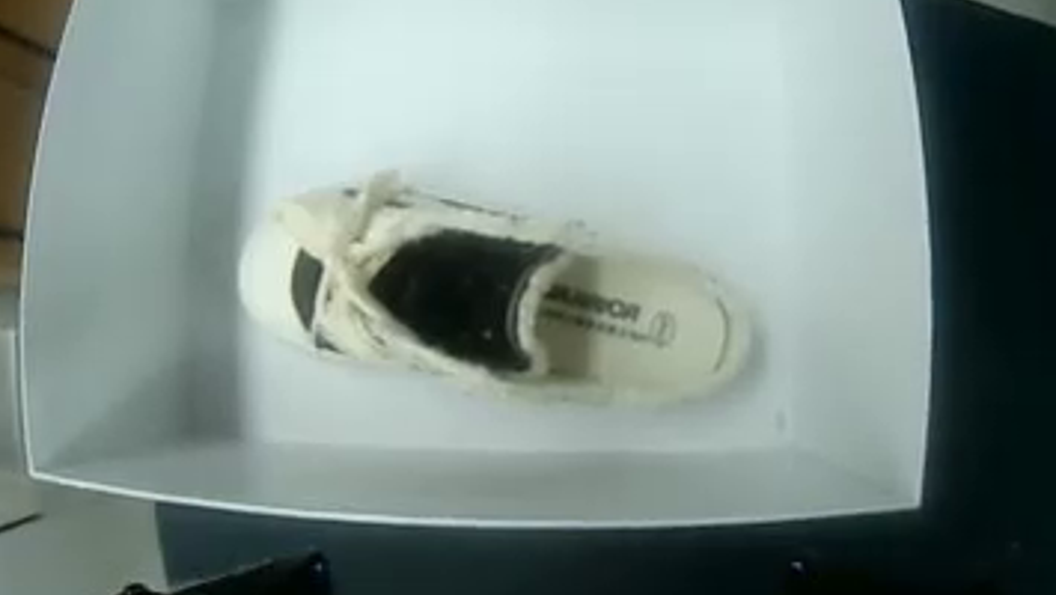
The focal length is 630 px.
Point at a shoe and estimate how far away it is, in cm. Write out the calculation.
Location: (498, 301)
Edge pixels: (474, 385), (516, 214)
Span in pixels = √((516 − 474)² + (385 − 214)²) = 176 px
True span ≈ 7.5 cm
Distance from the camera = focal length × true span ÷ span in pixels = 630 × 7.5 ÷ 176 = 26.8 cm
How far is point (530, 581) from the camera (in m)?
0.345
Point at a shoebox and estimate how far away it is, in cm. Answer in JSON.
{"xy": [545, 13], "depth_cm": 34.2}
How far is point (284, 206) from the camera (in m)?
0.283
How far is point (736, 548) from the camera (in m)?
0.345
